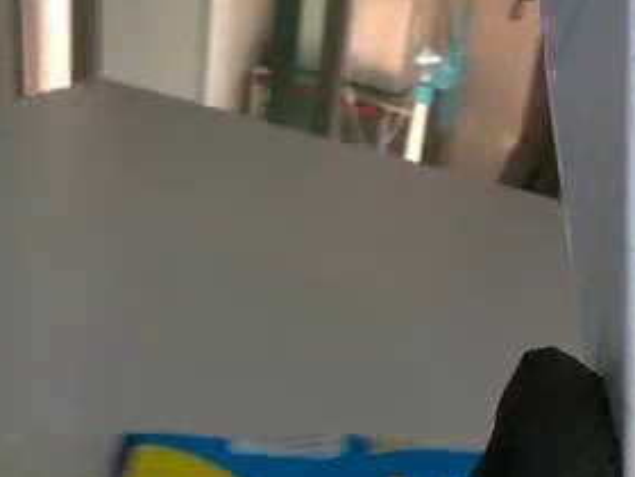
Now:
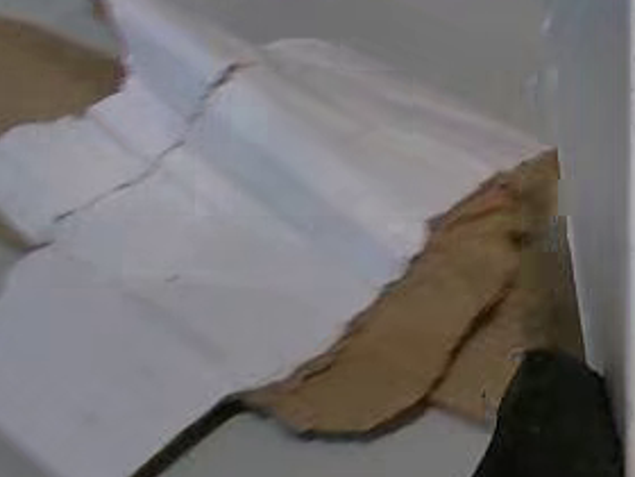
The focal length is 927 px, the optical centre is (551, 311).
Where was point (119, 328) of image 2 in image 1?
out of view
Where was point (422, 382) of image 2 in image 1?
out of view
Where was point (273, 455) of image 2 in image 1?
out of view
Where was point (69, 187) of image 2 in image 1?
out of view
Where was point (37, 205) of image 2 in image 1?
out of view
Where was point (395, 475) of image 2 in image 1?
out of view
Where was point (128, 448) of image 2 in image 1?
out of view
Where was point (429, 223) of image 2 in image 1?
out of view
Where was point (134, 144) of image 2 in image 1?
out of view
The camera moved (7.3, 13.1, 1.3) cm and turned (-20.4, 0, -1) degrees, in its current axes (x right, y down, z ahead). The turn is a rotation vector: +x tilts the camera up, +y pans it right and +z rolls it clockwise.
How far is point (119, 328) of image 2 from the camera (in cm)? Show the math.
Same point in image 1: out of view, so can't triangulate
Estimated depth ≈ 15.3 cm
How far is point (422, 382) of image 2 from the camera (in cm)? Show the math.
Same point in image 1: out of view, so can't triangulate
Estimated depth ≈ 17.0 cm
